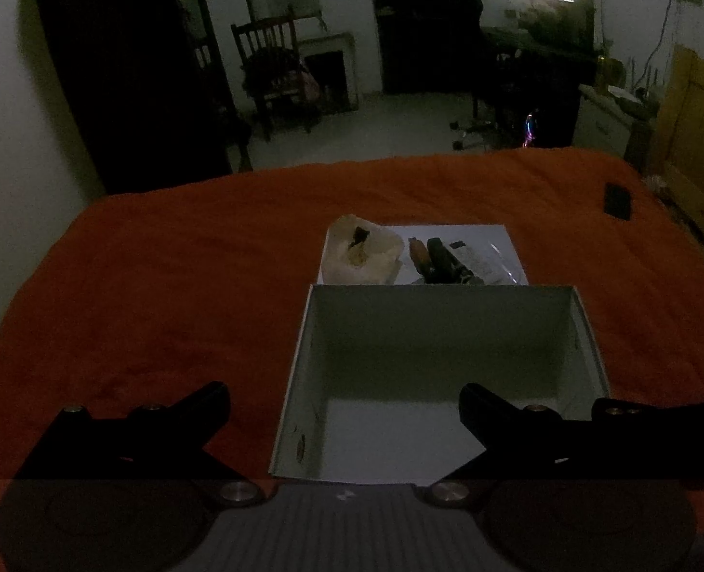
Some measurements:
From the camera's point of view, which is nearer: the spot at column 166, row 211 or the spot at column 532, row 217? The spot at column 532, row 217
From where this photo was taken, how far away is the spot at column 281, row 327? 0.596 meters
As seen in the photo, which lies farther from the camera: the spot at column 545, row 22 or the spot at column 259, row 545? The spot at column 545, row 22
